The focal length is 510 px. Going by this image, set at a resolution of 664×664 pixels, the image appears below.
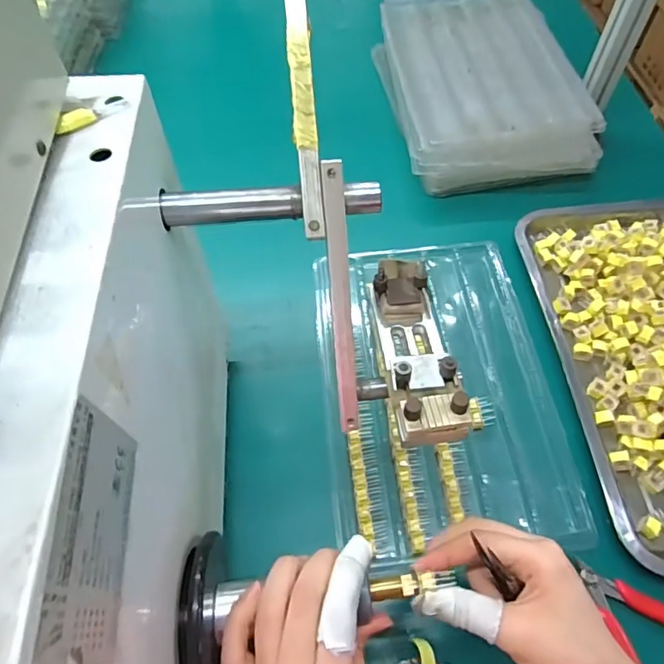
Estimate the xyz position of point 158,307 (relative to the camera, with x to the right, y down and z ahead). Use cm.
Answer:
(-9.4, -1.5, 29.0)

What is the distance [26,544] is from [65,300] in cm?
8.8

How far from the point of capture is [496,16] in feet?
2.24

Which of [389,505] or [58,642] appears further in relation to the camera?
[389,505]

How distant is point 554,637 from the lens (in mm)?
286

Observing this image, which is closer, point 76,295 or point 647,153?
point 76,295

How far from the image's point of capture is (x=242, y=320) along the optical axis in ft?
1.82

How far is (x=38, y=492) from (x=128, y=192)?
0.14 m

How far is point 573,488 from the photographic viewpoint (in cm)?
43.9

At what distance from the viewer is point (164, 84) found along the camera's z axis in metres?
1.07

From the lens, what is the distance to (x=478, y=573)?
0.33 m

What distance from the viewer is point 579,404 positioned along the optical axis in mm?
461

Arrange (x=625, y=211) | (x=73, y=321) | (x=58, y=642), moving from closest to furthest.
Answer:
1. (x=58, y=642)
2. (x=73, y=321)
3. (x=625, y=211)

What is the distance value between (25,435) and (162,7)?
111.0 centimetres

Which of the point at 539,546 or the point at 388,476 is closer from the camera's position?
the point at 539,546

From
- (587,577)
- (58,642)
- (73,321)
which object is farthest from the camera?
(587,577)

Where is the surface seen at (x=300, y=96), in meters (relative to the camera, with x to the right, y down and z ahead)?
(-0.018, -0.138, 0.295)

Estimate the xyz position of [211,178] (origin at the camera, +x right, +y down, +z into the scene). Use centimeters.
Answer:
(-26.9, -35.0, 116.9)

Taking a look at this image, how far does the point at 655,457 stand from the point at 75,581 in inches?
17.30

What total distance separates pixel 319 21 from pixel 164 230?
0.78m

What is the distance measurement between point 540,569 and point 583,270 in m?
0.34

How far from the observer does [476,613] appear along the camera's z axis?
29.7cm

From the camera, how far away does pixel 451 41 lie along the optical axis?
654mm
